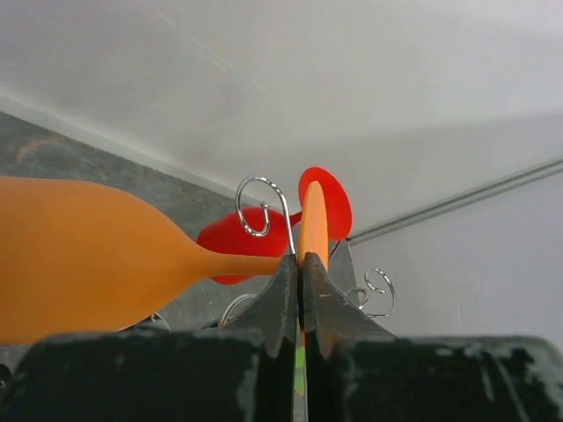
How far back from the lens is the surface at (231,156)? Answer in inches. About 28 in
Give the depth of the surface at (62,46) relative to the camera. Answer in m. About 0.47 m
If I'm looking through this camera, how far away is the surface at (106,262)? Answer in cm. About 14 cm
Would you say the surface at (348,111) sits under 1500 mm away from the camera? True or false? True
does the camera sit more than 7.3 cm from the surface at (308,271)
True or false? True
